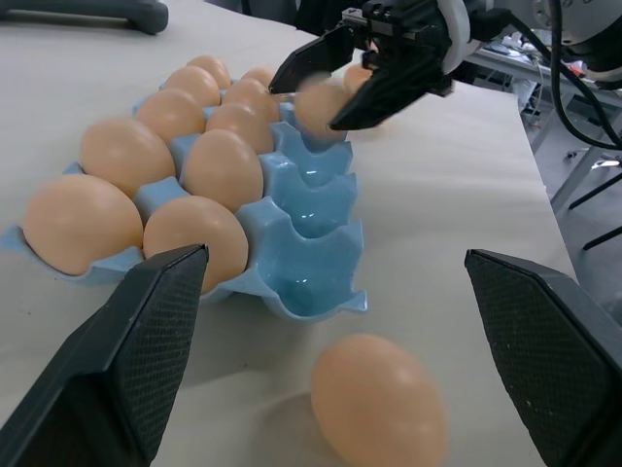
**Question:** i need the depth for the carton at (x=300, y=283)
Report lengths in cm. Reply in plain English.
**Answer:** The distance from the camera to the carton at (x=300, y=283) is 17.2 centimetres.

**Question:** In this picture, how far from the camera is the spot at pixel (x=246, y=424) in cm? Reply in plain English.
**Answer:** The camera depth at the spot at pixel (x=246, y=424) is 13.8 centimetres.

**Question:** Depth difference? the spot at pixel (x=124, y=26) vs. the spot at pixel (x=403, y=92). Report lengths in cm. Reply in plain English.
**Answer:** Along the optical axis, the spot at pixel (x=124, y=26) is offset behind the spot at pixel (x=403, y=92) by 30.1 centimetres.

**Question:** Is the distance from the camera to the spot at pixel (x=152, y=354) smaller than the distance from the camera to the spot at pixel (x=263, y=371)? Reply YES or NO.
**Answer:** YES

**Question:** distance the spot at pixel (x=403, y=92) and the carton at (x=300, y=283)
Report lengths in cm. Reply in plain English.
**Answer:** Straight-line distance, the spot at pixel (x=403, y=92) to the carton at (x=300, y=283): 12.8 centimetres.

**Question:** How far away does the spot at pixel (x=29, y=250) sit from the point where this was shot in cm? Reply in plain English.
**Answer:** The range from the camera to the spot at pixel (x=29, y=250) is 14.8 centimetres.

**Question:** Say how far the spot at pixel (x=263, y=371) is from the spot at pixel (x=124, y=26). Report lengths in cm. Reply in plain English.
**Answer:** Taking depth into account, the spot at pixel (x=263, y=371) and the spot at pixel (x=124, y=26) are 55.3 centimetres apart.

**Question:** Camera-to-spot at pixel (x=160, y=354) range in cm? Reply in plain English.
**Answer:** The depth of the spot at pixel (x=160, y=354) is 7.1 centimetres.

